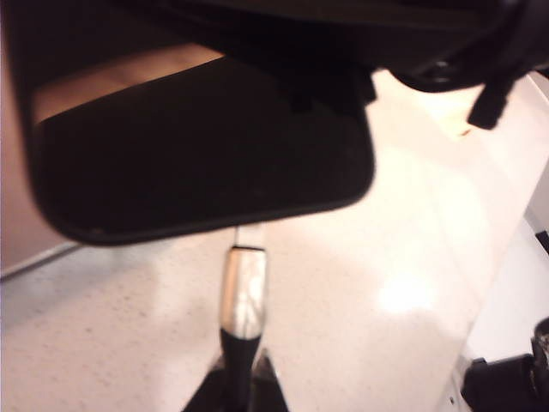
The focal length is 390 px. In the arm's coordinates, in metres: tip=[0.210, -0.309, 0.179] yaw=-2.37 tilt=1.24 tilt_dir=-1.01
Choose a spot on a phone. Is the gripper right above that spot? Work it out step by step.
Phone: pixel (198, 154)
Spot straight below the gripper: below the picture
Gap right in the picture ≈ -0.029 m
Gap up in the picture ≈ 0.029 m
Picture right, in the arm's axes = (cos(yaw), sin(yaw)) = (cos(-2.37), sin(-2.37)) = (-0.717, -0.697)
Picture up, in the arm's axes = (-sin(yaw), cos(yaw)) = (0.697, -0.717)
Move = gap right × picture right + gap up × picture up = -0.029 × (-0.717, -0.697) + 0.029 × (0.697, -0.717) = (0.041, -0.001) m
Target = tip + move = (0.210, -0.309) + (0.041, -0.001) = (0.251, -0.310) m
Distance to move = √(0.041² + (-0.001)²) = 0.041 m
Lined up (within 0.02 m)? 0.041 ≥ 0.02, so no
